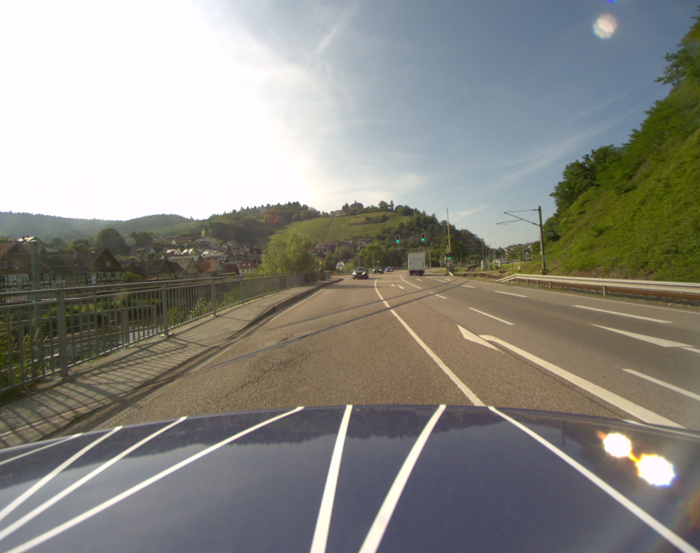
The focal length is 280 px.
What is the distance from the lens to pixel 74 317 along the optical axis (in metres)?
4.58

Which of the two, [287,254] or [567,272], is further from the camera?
[567,272]

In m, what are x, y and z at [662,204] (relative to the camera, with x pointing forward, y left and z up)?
(22.35, -25.51, 5.91)

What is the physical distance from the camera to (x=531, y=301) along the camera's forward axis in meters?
12.4

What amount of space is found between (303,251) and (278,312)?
13495 mm

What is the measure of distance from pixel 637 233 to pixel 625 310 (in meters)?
19.2

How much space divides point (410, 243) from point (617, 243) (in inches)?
1021

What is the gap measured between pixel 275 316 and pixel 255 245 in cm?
3284

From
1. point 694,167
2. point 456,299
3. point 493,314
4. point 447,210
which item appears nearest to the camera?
point 493,314

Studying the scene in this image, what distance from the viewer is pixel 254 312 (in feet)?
33.1

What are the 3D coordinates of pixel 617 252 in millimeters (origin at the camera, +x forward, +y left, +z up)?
(22153, -21521, 1948)

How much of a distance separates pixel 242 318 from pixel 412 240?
131 feet

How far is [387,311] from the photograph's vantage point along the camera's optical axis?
10.6 metres

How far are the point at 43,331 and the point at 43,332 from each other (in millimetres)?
23

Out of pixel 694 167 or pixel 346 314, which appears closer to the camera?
pixel 346 314

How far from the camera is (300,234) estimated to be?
87.1ft

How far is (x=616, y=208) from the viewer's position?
100 feet

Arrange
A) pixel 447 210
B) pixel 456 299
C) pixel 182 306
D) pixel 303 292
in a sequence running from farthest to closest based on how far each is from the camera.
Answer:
pixel 447 210, pixel 303 292, pixel 456 299, pixel 182 306

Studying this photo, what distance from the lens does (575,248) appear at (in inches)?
1293

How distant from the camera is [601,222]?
31.6 m

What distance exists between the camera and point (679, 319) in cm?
790

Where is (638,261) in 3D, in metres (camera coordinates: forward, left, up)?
(17.85, -18.63, 1.00)

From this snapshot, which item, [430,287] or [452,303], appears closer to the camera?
[452,303]
